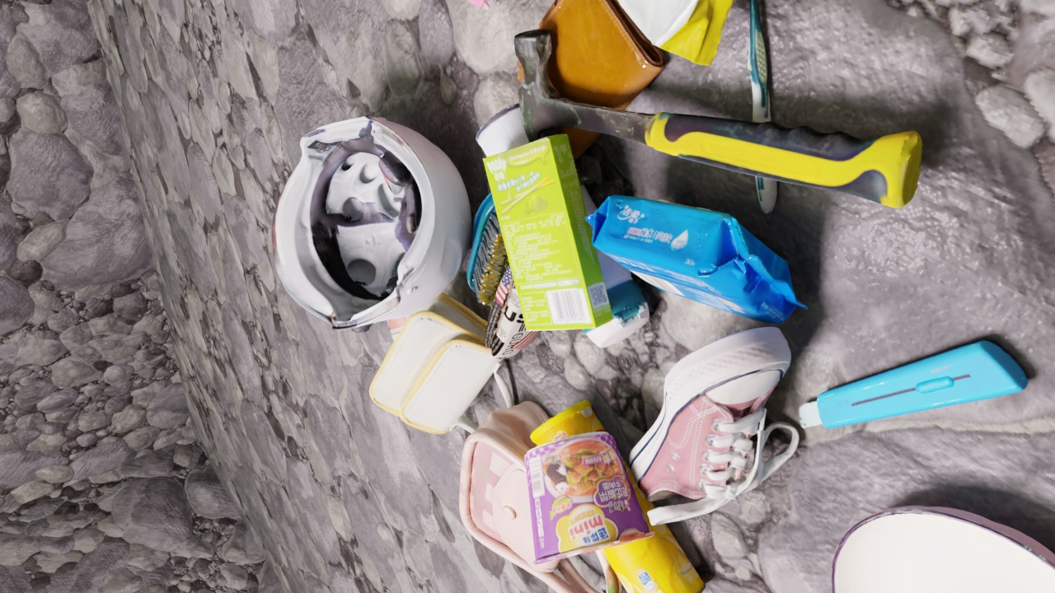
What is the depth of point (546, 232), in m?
0.62
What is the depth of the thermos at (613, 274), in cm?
67.8
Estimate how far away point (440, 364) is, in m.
0.87
